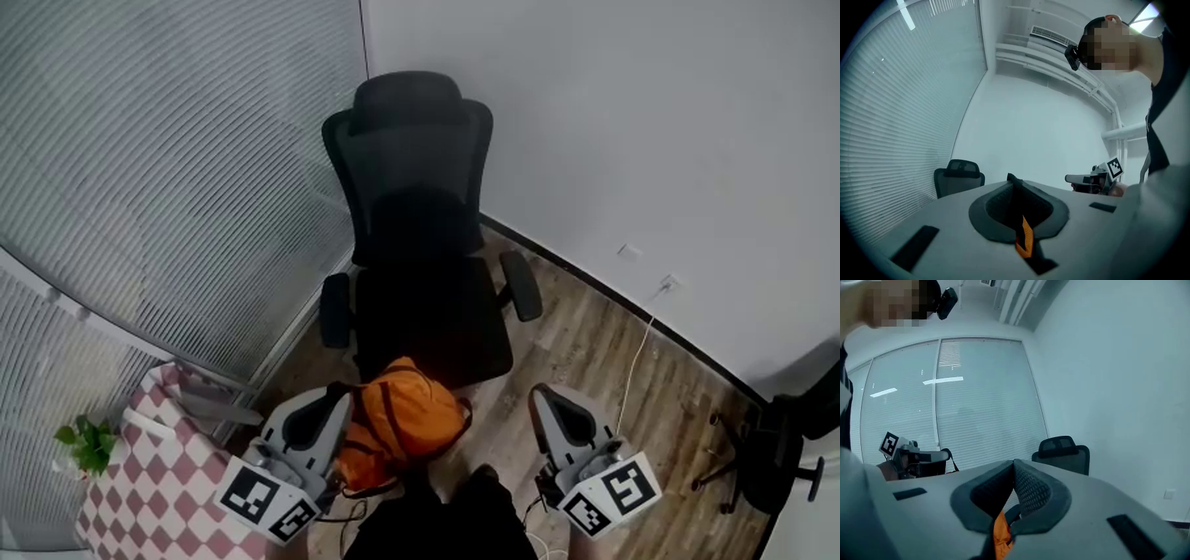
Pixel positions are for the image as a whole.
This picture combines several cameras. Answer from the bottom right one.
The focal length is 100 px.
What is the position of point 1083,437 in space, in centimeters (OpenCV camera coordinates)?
(71.4, 20.1, 91.7)

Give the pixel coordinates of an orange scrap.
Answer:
(1001,535)

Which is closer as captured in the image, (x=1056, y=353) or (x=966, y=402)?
(x=966, y=402)

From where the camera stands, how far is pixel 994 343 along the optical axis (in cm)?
104.8

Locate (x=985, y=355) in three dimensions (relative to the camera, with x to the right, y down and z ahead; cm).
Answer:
(-34.2, -73.3, 98.4)

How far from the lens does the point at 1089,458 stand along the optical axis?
68.4cm

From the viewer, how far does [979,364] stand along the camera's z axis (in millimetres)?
947

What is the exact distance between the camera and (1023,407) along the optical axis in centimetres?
104.7

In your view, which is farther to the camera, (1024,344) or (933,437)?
(1024,344)

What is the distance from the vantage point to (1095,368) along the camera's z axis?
654mm

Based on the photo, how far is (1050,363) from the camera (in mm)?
1143

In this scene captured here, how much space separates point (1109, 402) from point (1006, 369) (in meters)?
1.07

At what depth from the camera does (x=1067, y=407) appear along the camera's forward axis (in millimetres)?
1057

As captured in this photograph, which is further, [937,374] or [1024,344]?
[1024,344]

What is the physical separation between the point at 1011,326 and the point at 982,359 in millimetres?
860

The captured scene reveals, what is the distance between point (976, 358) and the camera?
94.0 cm

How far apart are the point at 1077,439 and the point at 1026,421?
61.3cm

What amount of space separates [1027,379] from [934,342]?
4.066 feet
